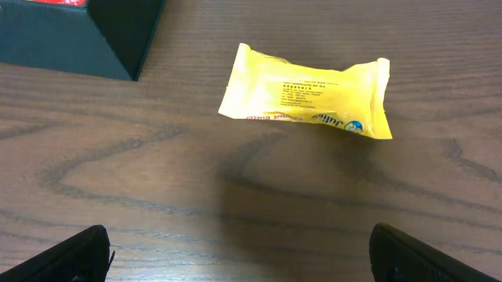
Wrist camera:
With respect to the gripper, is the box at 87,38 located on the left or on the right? left
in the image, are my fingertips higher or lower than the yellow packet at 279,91 lower
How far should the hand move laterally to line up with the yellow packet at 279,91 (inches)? right by 1.3 in
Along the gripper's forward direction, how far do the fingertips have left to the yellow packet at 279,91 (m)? 0.131 m
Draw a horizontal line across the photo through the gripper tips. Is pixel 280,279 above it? no
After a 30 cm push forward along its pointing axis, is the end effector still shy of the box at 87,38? no
